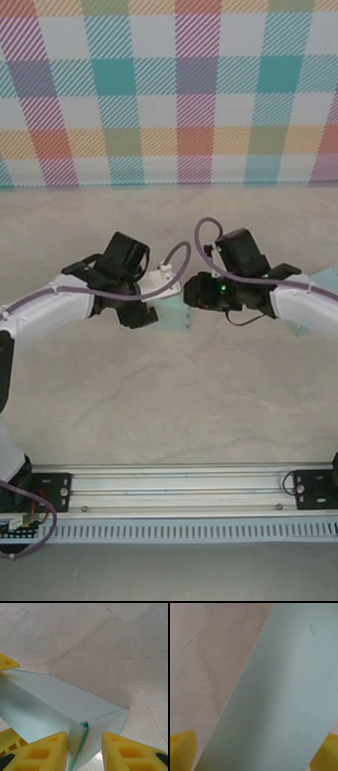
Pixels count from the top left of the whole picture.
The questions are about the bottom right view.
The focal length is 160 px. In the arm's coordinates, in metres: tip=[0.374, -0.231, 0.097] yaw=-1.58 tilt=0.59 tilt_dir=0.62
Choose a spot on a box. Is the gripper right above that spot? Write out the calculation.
Box: at (296, 682)
Going straight down, the gripper lands at: (250, 739)
Offset right in the picture: about 0.028 m
Offset up in the picture: about 0.033 m
Picture right, in the arm's axes = (cos(yaw), sin(yaw)) = (cos(-1.58), sin(-1.58)) = (-0.009, -1.000)
Picture up, in the arm's axes = (-sin(yaw), cos(yaw)) = (1.000, -0.009)
Move = offset right * picture right + offset up * picture up = 0.028 * (-0.009, -1.000) + 0.033 * (1.000, -0.009) = (0.033, -0.028) m
Target = tip + move = (0.374, -0.231) + (0.033, -0.028) = (0.407, -0.259) m
Length of the move = sqrt(0.033^2 + (-0.028)^2) = 0.043 m
Lined up (within 0.02 m)? 0.043 >= 0.02, so no
